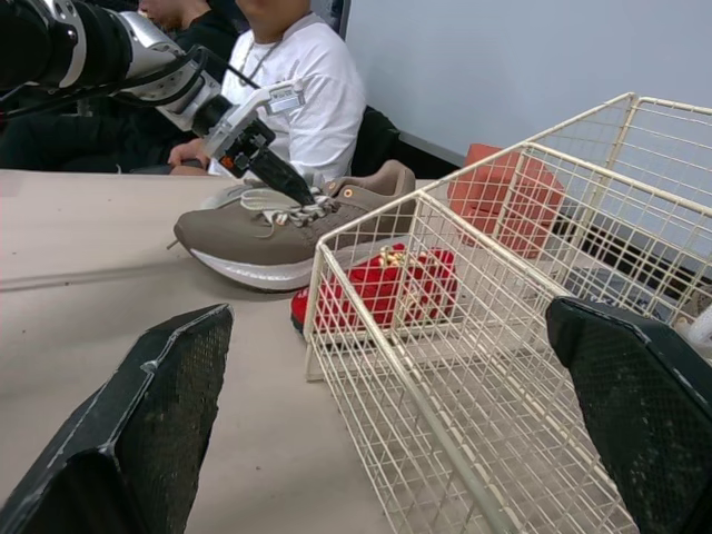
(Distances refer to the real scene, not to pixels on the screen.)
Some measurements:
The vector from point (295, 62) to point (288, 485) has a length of 82.3 cm.
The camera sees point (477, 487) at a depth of 14.5 cm.
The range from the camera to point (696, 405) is 5.9 cm.
